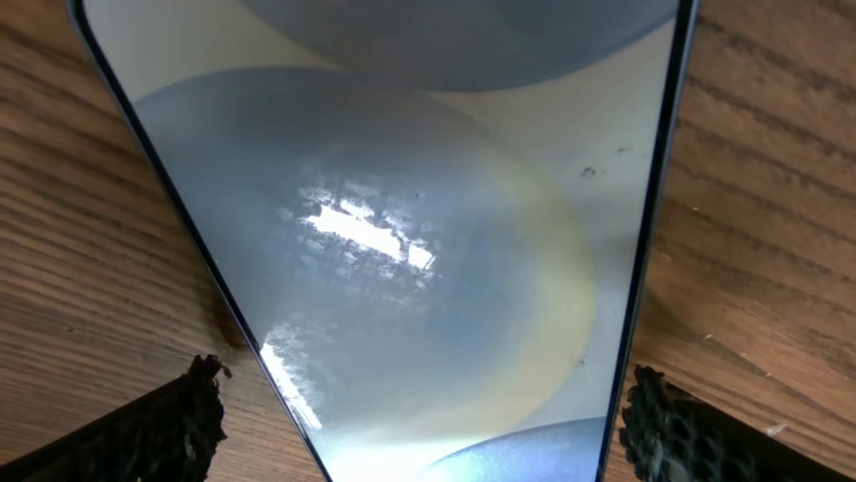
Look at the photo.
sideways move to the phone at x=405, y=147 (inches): 0.1 to the left
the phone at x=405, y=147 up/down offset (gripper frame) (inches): 2.2 up
